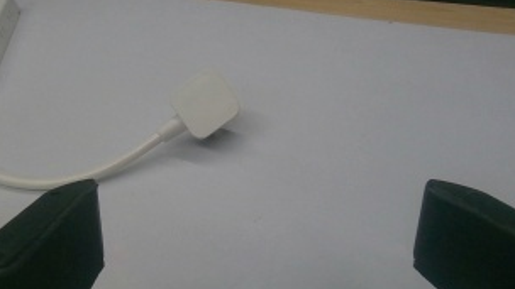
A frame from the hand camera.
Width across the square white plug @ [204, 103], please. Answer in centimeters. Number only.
3.9

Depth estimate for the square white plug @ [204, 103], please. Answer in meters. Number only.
0.239

